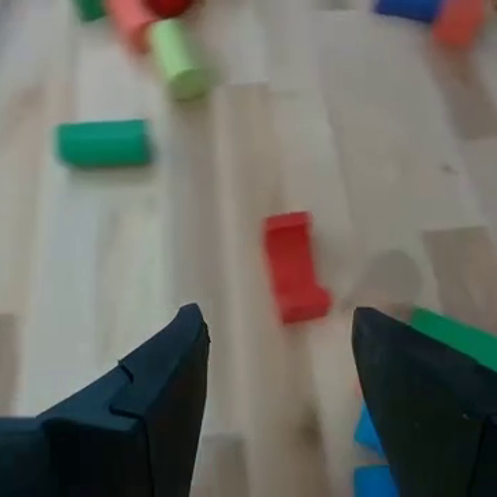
Operator: In pixel coordinates with the origin at the top-left and y increasing downward, which has the larger y value: the green bar at pixel (493, 351) or the cylinder at pixel (184, 71)?
[A] the cylinder
[B] the green bar
Robot: B
Operator: Suppose the green bar at pixel (493, 351) is slid to the left in the camera's view while the gripper stays still. Relative to the gripper, is the green bar at pixel (493, 351) moving toward it or away from it?
[A] toward it
[B] away from it
Robot: A
Operator: Rotate this image 180 degrees: would the green bar at pixel (493, 351) then appear higher than the cylinder at pixel (184, 71)?
[A] yes
[B] no
Robot: A
Operator: With only rightward moves allowed in the camera's view, which of the cylinder at pixel (184, 71) or the green bar at pixel (493, 351) should be moved to close the gap between them?
[A] the cylinder
[B] the green bar
Robot: A
Operator: Should an alarm that triggers when the cylinder at pixel (184, 71) is left of the gripper in the camera view stay silent?
[A] no
[B] yes
Robot: A
